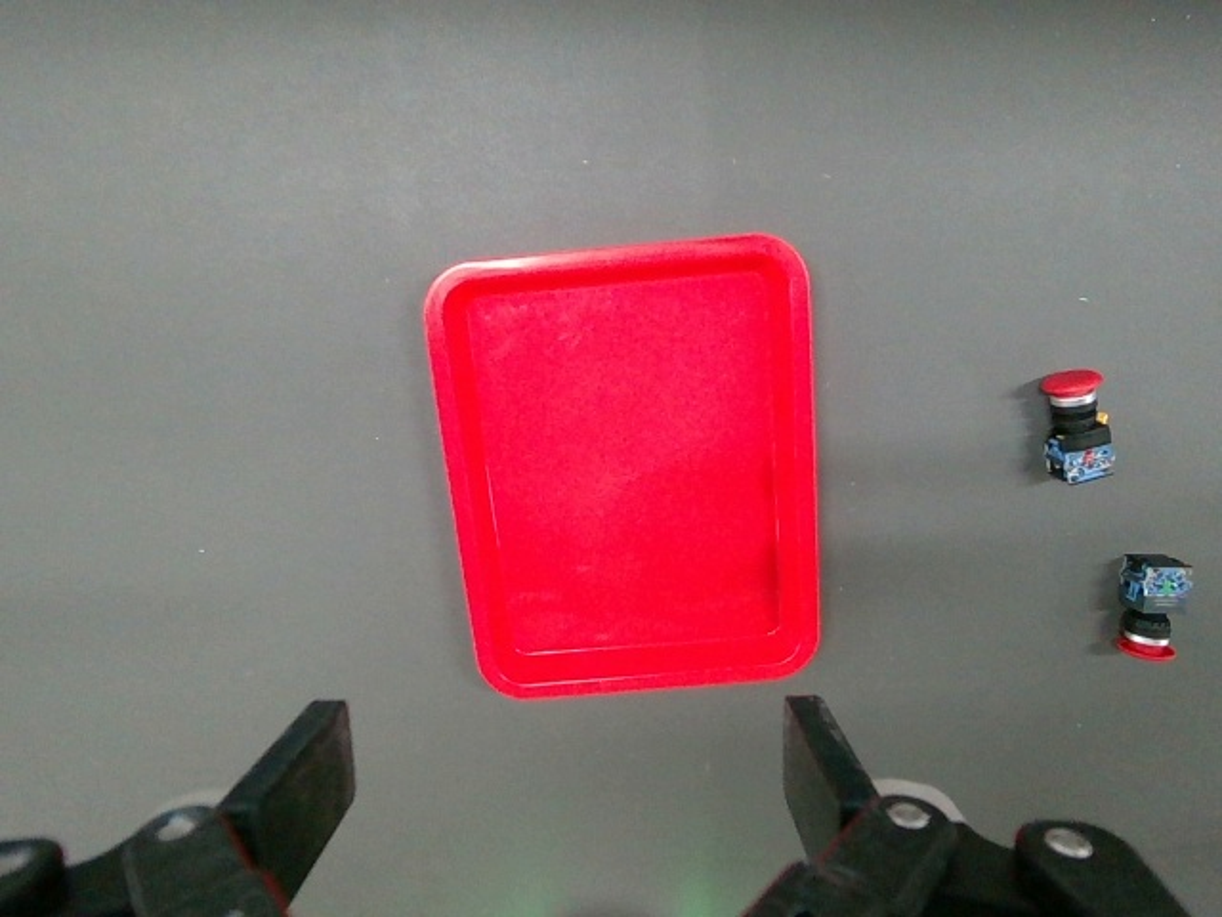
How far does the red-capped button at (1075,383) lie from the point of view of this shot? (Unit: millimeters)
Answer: 525 mm.
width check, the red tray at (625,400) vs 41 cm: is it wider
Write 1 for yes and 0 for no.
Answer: 0
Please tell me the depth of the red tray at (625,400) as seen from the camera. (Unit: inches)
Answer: 21.6 in.
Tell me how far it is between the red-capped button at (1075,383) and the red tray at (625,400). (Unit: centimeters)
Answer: 32.3 cm.
